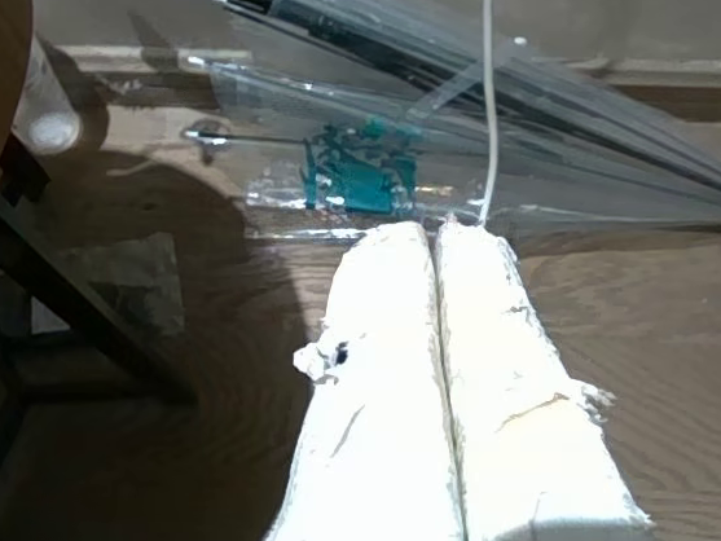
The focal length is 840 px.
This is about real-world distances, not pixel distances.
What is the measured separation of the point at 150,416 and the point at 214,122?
0.945 ft

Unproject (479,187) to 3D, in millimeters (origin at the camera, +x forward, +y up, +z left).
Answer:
(733, 72, -103)

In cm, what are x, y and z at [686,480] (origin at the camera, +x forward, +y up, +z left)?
(71.0, -18.1, -28.0)

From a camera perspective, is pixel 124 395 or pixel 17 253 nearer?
pixel 17 253

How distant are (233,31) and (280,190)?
0.478 ft

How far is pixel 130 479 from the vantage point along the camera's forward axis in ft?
2.39

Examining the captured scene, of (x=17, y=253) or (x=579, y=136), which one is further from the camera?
(x=579, y=136)

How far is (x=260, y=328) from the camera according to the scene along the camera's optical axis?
75.6 cm

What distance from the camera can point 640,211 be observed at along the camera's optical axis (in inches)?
29.41

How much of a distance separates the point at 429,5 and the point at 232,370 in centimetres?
35.6

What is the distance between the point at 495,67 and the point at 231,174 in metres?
0.27

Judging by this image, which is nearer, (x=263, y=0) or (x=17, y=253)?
(x=17, y=253)

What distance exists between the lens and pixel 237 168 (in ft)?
2.63

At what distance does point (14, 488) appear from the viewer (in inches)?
28.81

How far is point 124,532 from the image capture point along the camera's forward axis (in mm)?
717

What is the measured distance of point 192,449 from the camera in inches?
28.81

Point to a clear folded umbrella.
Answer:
[508,99]

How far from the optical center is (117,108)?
823 mm
